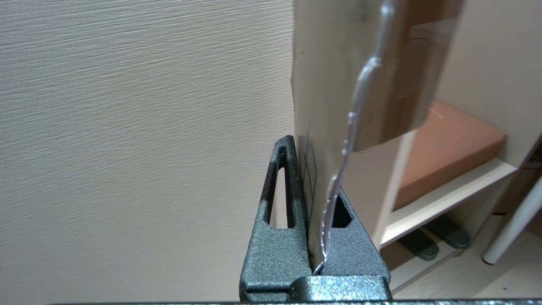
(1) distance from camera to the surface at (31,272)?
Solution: About 5.6 inches.
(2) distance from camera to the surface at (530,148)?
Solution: About 28.8 inches.
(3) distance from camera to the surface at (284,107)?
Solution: About 6.6 inches.
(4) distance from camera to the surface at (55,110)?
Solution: About 4.4 inches.
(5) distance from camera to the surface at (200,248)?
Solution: About 7.7 inches.
